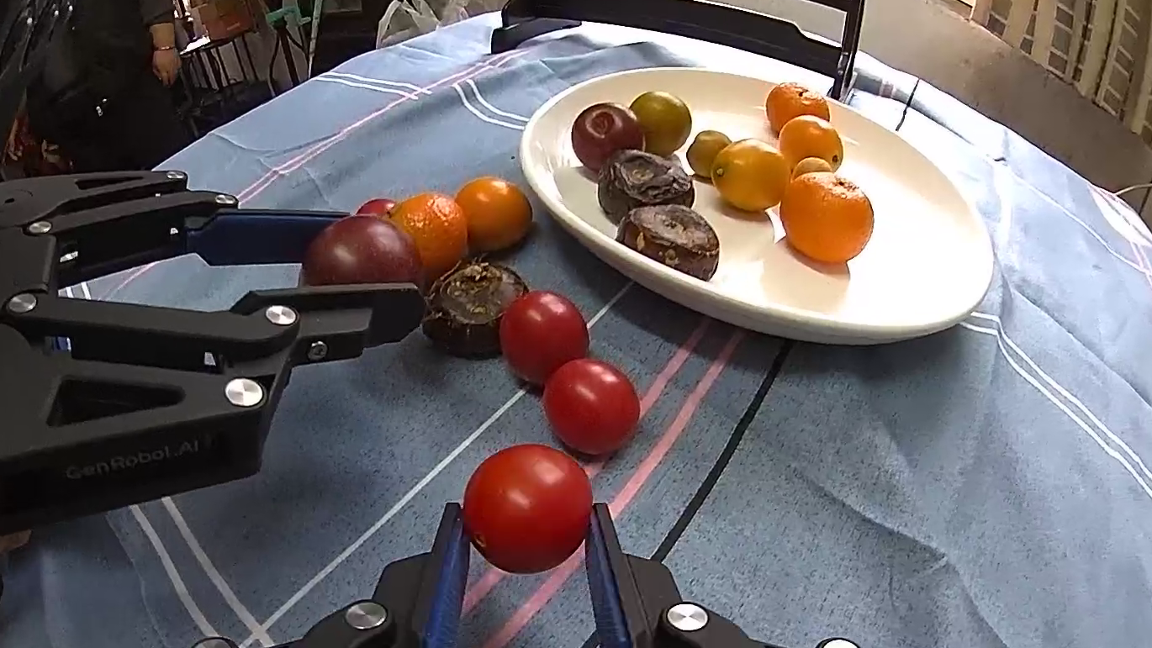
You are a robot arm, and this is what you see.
Is the red tomato at (526, 500) too wide for the fingers, given they open to 1 cm? Answer yes or no.
Yes.
In comparison with the red tomato at (526, 500), is the brownish round fruit at (709, 144) positioned left or right in the photo?
Right.
Someone wants to drag the white plate at (924, 269) to the brownish round fruit at (709, 144). Do they drag it right or left in the picture?
Left.
Which way, up or down in the image, would the red tomato at (526, 500) have to slide to end up at the brownish round fruit at (709, 144)?
Up.
